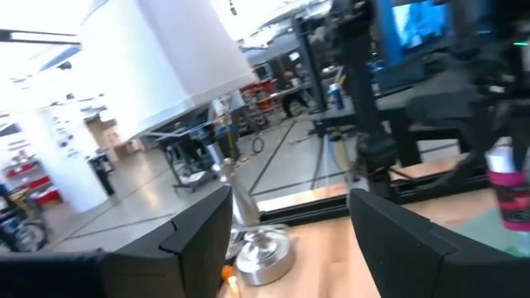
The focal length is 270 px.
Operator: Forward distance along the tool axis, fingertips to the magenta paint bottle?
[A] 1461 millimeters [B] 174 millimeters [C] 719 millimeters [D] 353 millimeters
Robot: [B]
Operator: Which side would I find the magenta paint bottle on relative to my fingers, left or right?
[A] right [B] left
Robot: [A]
